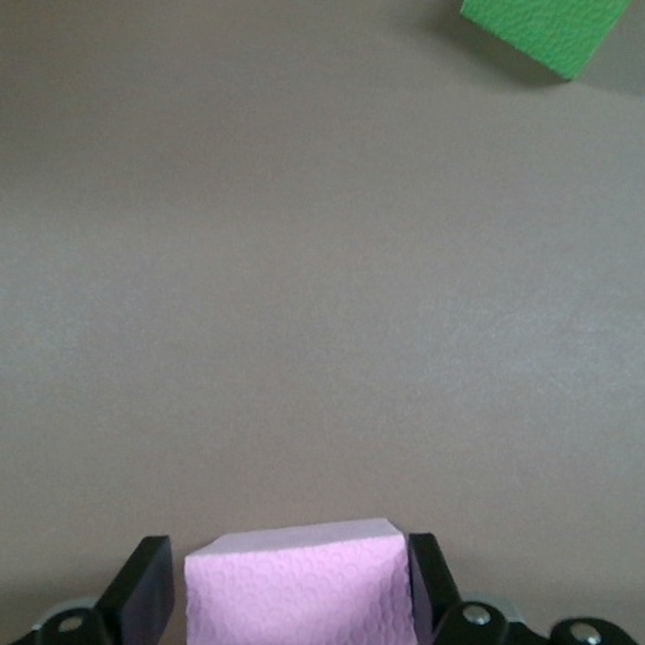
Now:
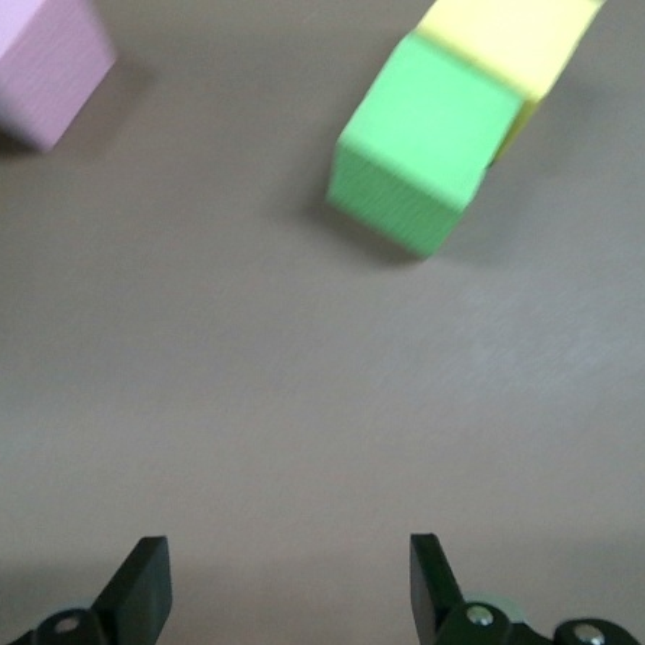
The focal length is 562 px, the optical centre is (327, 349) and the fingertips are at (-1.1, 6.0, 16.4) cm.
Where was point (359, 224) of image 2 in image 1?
[495, 37]
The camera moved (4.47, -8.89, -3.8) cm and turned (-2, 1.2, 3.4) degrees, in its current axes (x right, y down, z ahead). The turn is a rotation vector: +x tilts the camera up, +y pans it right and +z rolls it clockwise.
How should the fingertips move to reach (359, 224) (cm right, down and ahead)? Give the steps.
Same point in image 1: (495, 37)
Lens distortion: small
Corrected for the turn = (495, 37) rotated by (2, -1.2, -3.4) degrees = (466, 3)
Shift in y = 3 − 224 = -221 px
Pixels from centre = 3 − 349 = -346 px
Depth = (focal length × move down − pixels from centre × move ahead) ÷ shift = (562 × (-8.89) − (-346) × (-3.8)) ÷ (-221) = (-4996.18 − 1314.8) ÷ (-221) = -6310.98 ÷ (-221) = 28.6 cm
Right of the camera = (x − centre x) × depth ÷ focal length = (359 − 327) × 28.6 ÷ 562 = 1.6 cm
Down from the camera = (y − centre y) × depth ÷ focal length = (224 − 349) × 28.6 ÷ 562 = -6.4 cm
Offset = (right, down, depth) − fingertips = (1.6, -6.4, 28.6) − (-1.1, 6.0, 16.4) = (2.7, -12.4, 12.2) cm
Between the fingers? no
